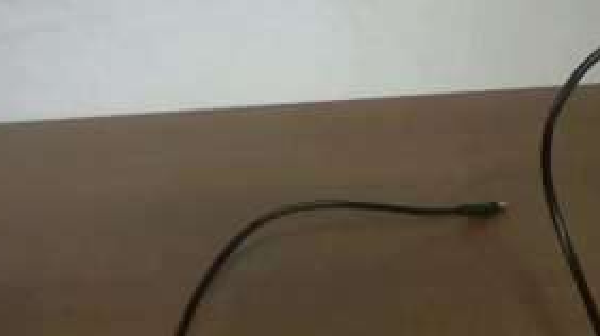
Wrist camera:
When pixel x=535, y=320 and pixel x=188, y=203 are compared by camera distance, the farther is pixel x=188, y=203.
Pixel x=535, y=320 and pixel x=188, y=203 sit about 27.4 centimetres from each other.
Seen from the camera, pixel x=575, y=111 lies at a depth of 53.7 centimetres.
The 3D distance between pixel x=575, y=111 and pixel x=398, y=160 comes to 15.6 centimetres.
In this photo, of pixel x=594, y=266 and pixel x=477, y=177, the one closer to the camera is pixel x=594, y=266.
